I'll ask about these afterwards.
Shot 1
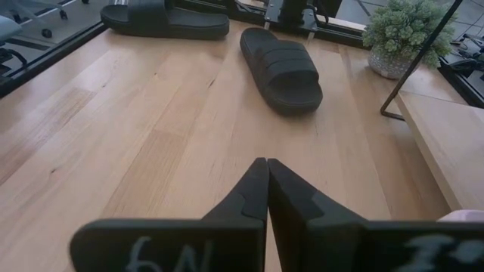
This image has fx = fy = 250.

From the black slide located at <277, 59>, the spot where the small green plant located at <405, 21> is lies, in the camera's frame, 218 millimeters to the right, 77 millimeters up and 45 millimeters forward.
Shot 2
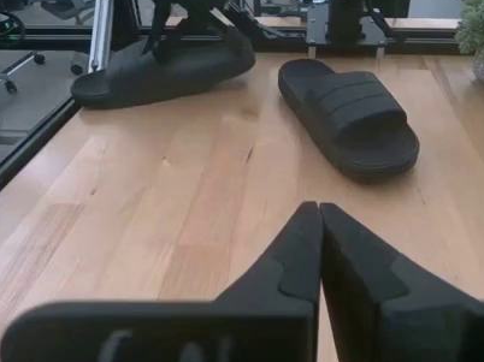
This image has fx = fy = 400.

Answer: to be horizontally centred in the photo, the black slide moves left.
